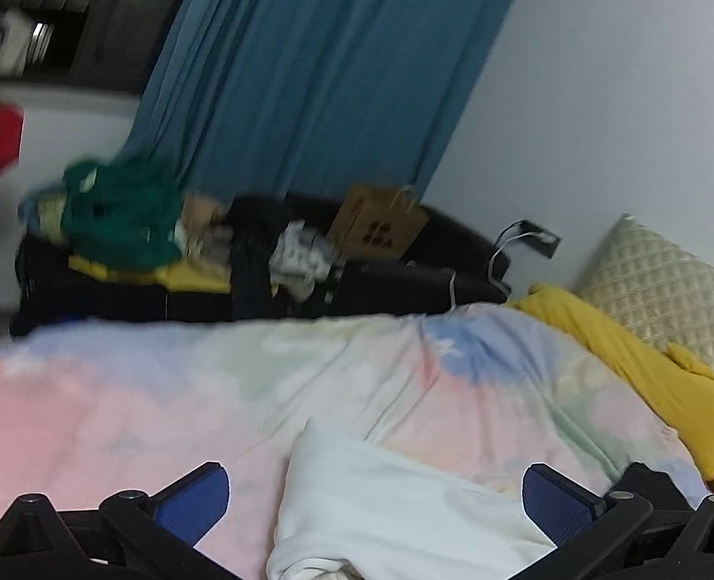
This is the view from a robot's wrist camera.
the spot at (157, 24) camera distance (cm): 136
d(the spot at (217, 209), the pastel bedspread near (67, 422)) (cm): 121
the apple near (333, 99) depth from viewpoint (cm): Not found
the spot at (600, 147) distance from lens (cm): 152
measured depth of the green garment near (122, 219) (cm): 116
